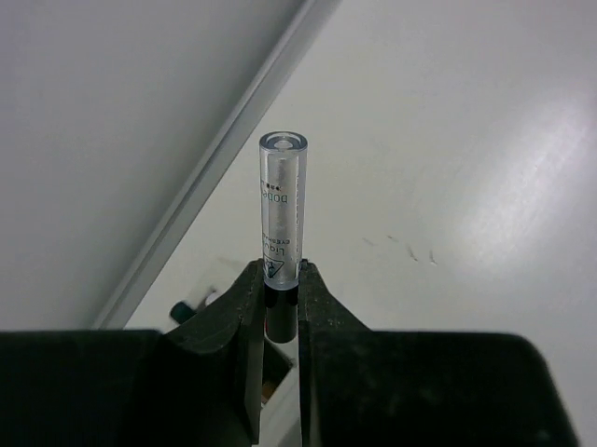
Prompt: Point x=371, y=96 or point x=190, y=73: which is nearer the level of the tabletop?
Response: point x=371, y=96

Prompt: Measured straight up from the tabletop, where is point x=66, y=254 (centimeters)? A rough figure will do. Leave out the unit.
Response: 6

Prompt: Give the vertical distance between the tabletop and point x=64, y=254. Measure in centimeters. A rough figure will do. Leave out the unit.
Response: 6

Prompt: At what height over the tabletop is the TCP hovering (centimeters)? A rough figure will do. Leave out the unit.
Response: 20

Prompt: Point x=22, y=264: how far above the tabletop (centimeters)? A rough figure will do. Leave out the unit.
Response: 9

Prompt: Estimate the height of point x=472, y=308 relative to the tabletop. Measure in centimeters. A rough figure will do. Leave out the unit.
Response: 0

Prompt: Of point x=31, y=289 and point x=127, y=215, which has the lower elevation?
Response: point x=127, y=215

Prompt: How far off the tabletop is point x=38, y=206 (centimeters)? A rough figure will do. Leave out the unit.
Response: 11

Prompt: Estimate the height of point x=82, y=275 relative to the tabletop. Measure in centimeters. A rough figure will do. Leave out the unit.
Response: 2

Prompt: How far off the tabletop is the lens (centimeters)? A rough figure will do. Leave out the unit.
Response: 34

